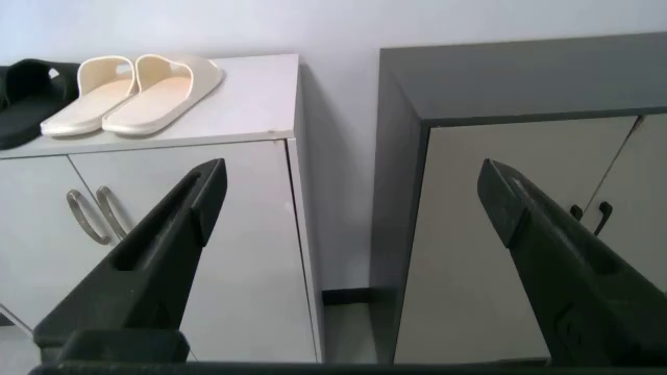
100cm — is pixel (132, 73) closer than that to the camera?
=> Yes.
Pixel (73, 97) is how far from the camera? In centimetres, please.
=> 46.1cm.
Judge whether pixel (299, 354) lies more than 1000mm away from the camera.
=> No.
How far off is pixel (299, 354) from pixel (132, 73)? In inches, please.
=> Just about 22.2in.
